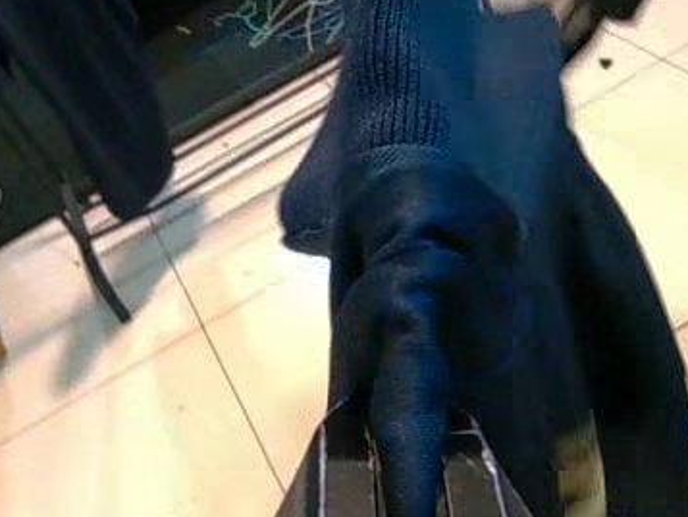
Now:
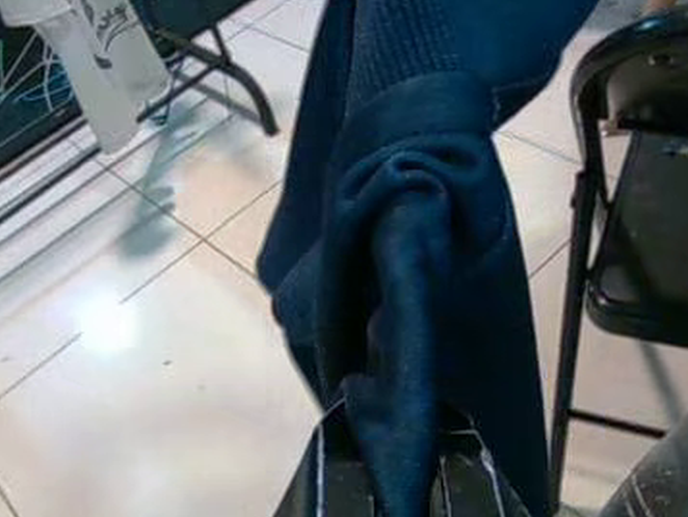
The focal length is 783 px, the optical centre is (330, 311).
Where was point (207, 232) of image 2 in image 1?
hidden
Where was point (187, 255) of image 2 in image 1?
hidden
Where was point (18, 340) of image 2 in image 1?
[259, 257]
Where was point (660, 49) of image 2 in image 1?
out of view
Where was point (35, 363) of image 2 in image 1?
[272, 280]
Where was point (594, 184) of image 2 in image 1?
out of view
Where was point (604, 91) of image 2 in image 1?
out of view
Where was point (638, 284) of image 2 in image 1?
out of view
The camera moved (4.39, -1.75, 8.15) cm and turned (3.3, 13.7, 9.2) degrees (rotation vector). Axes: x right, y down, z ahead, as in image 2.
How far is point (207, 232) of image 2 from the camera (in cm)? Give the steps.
Match in image 1: hidden, so can't triangulate
Depth by eye ≈ 142.9 cm
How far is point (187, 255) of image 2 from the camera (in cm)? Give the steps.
Match in image 1: hidden, so can't triangulate
Depth by eye ≈ 141.3 cm
